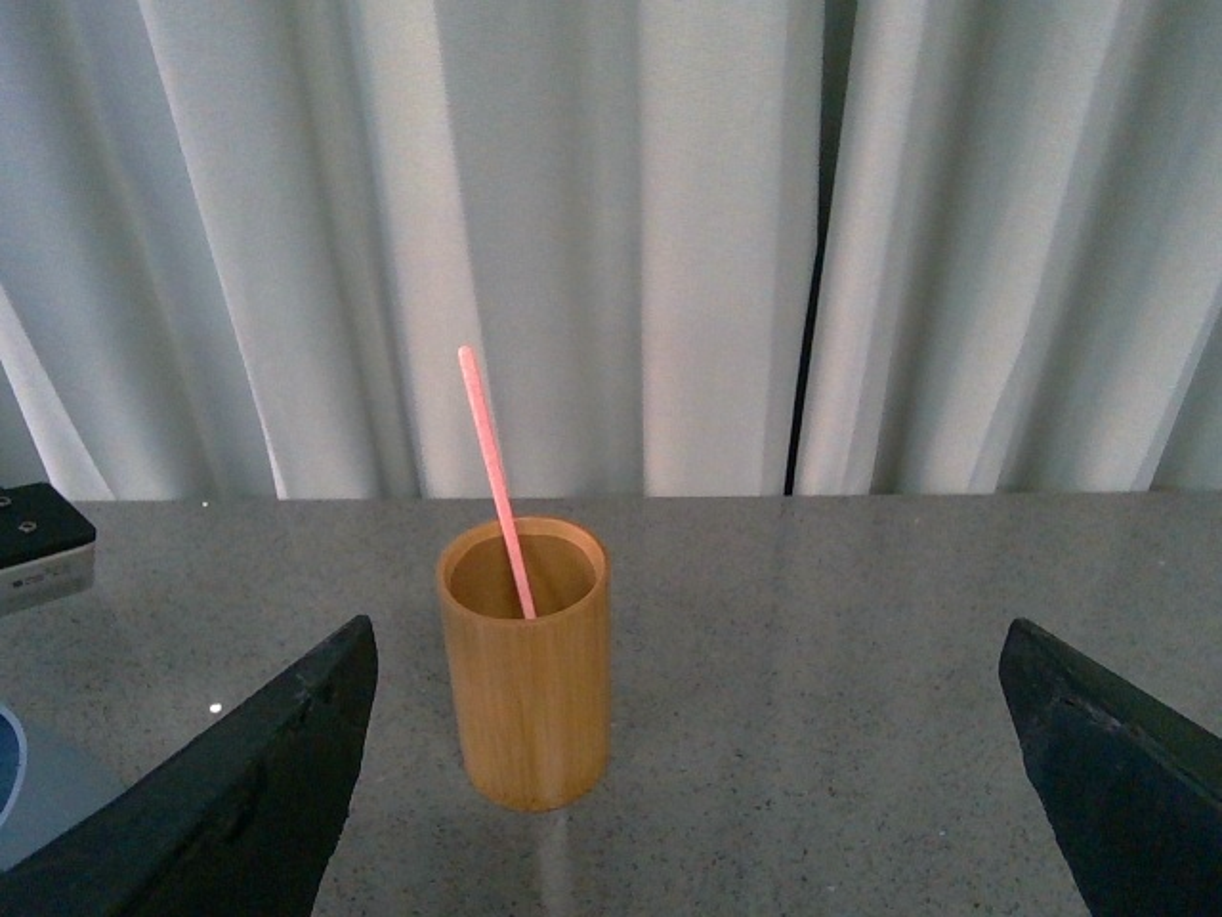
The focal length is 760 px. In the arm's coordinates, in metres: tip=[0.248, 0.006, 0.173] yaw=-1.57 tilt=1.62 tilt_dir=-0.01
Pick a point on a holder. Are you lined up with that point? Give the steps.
Holder: pixel (526, 665)
Spot straight below the gripper: below the picture
Error right in the picture ≈ -0.050 m
Error up in the picture ≈ 0.178 m
Picture right, in the arm's axes = (cos(yaw), sin(yaw)) = (cos(-1.57), sin(-1.57)) = (0.001, -1.000)
Picture up, in the arm's axes = (-sin(yaw), cos(yaw)) = (1.000, 0.001)
Move = error right × picture right + error up × picture up = -0.050 × (0.001, -1.000) + 0.178 × (1.000, 0.001) = (0.178, 0.050) m
Target = tip + move = (0.248, 0.006) + (0.178, 0.050) = (0.426, 0.056) m
Length of the move = √(0.178² + 0.050²) = 0.185 m
Lined up (within 0.02 m)? 0.185 ≥ 0.02, so no
